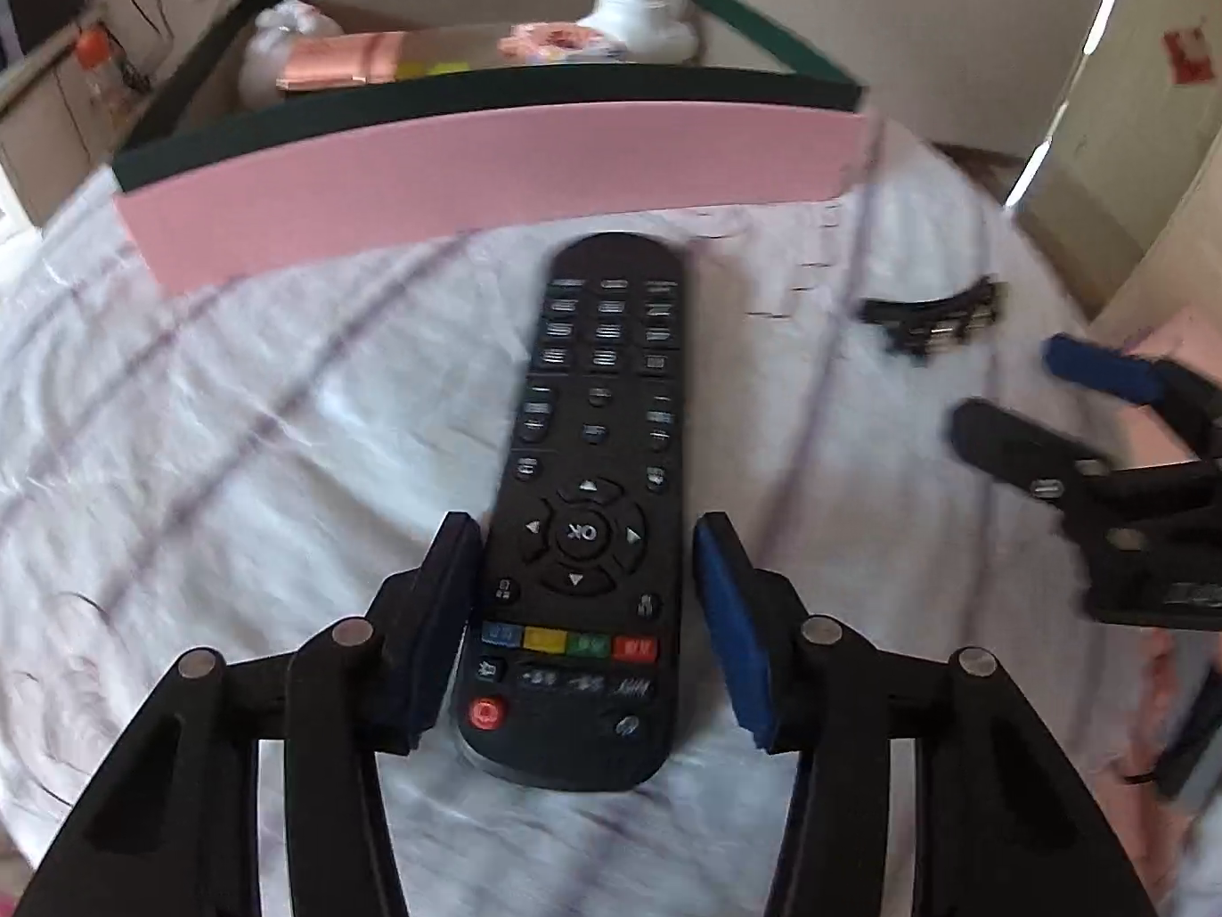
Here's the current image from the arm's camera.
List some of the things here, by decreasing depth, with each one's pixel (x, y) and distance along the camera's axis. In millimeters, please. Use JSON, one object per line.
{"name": "black hair claw clip", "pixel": [919, 331], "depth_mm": 161}
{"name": "pink box", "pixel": [348, 192], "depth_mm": 155}

